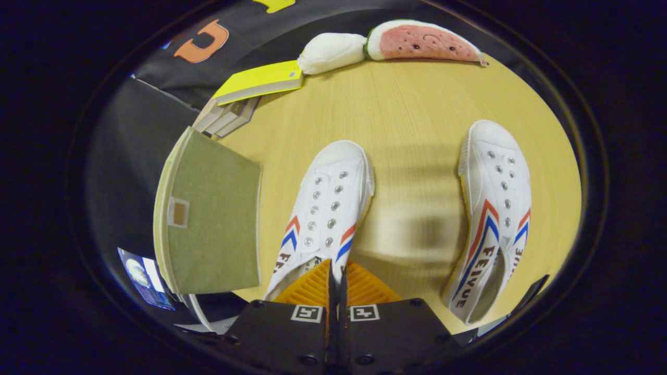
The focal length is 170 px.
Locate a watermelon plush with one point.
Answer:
(422, 41)

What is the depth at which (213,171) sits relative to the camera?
0.636 ft

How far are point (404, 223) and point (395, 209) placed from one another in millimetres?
21

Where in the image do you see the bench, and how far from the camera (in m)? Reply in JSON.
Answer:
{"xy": [411, 120], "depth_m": 0.203}

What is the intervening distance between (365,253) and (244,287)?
21.4 centimetres

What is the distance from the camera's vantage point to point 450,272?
128 millimetres

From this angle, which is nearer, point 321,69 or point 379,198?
point 379,198

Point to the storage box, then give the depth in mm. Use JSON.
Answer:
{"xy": [213, 219], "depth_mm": 186}

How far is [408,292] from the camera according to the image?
0.456 feet

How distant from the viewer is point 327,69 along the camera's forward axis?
304 mm

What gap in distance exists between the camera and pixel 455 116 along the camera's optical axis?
17.5 cm

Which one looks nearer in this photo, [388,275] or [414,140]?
[388,275]

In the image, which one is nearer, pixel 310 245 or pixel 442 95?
pixel 310 245

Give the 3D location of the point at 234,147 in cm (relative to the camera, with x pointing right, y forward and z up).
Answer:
(-28.5, 38.3, 14.0)

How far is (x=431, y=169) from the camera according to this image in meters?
0.172

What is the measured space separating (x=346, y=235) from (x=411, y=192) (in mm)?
94

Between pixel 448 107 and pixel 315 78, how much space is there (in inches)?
13.58

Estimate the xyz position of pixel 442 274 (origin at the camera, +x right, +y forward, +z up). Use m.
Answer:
(0.111, 0.131, -0.102)

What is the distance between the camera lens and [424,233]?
0.510 ft

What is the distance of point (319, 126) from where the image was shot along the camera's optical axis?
0.271 meters
